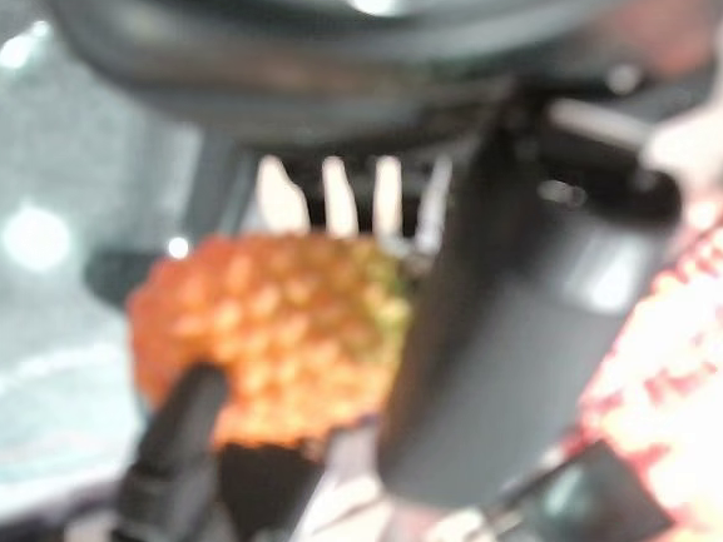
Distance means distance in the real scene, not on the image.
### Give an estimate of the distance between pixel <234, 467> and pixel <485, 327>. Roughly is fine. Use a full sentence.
The real-world distance between pixel <234, 467> and pixel <485, 327> is approximately 20 centimeters.

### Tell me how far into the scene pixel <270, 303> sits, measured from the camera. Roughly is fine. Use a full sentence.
Relative to the camera, pixel <270, 303> sits at a depth of 16 centimeters.

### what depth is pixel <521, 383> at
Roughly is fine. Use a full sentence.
From where the picture was taken, pixel <521, 383> is about 7 centimeters away.

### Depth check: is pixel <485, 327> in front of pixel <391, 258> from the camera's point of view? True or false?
True

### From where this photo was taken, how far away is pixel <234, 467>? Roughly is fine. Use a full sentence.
From the viewpoint of this photo, pixel <234, 467> is 22 centimeters away.

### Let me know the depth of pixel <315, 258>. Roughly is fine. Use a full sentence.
The camera is separated from pixel <315, 258> by 16 centimeters.

